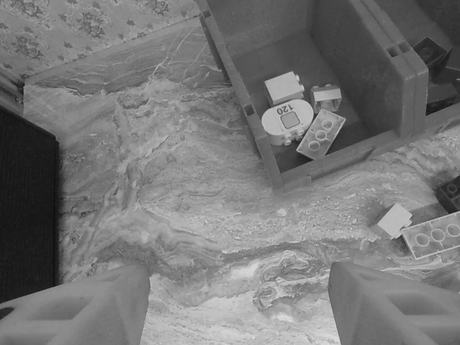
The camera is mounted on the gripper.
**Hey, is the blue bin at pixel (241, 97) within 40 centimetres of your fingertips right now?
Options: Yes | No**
Yes

